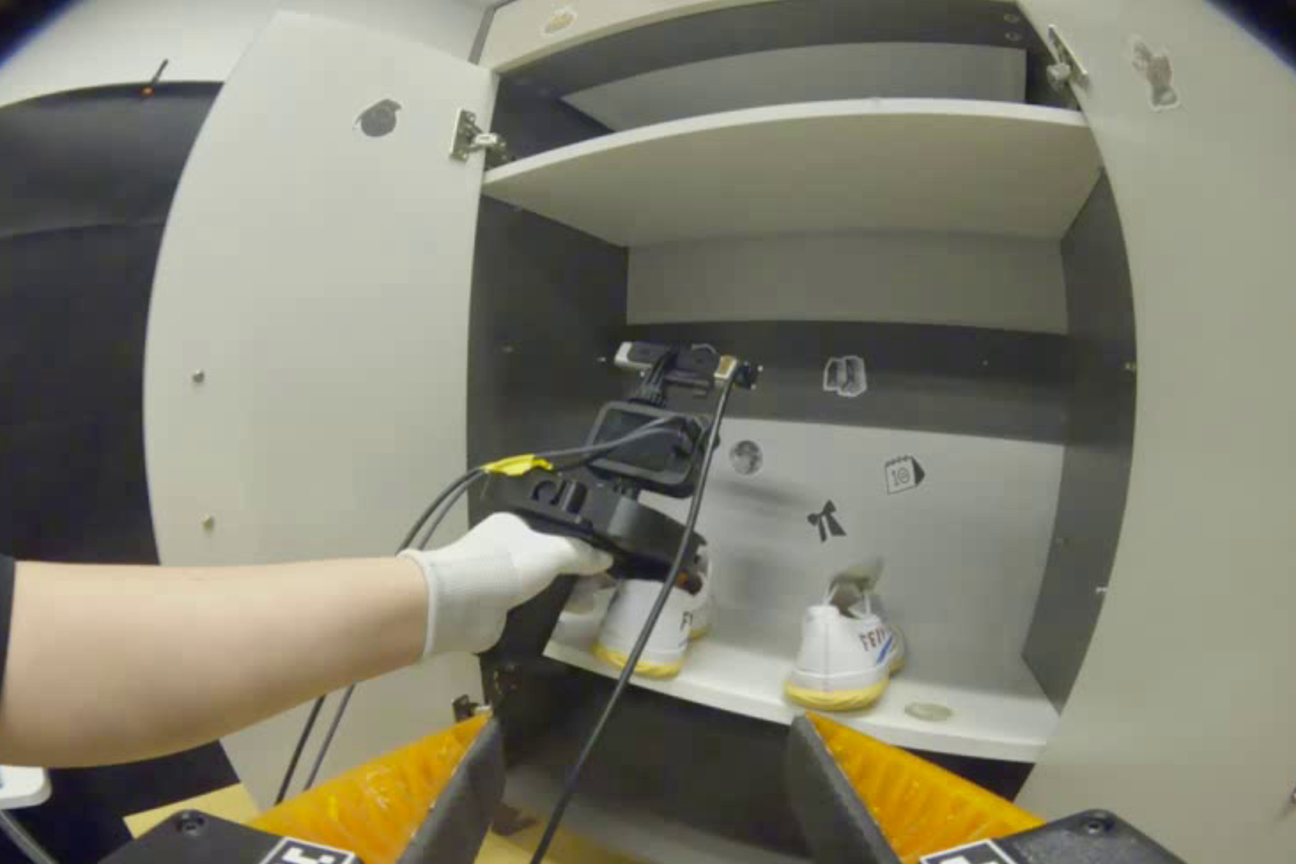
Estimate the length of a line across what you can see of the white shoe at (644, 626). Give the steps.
Real span: about 6.4 cm
Edges: (605, 612), (688, 643)
Span in pixels = sqrt((688 - 605)^2 + (643 - 612)^2) = 89 px
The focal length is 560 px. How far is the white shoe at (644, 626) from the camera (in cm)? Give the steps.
Depth = focal length * real span / span in pixels = 560 * 6.4 / 89 = 40.3 cm
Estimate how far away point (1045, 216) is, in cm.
33.3
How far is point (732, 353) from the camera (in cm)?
59.2
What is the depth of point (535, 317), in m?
0.503
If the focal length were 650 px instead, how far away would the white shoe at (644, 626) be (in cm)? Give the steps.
Depth = focal length * real span / span in pixels = 650 * 6.4 / 89 = 46.7 cm
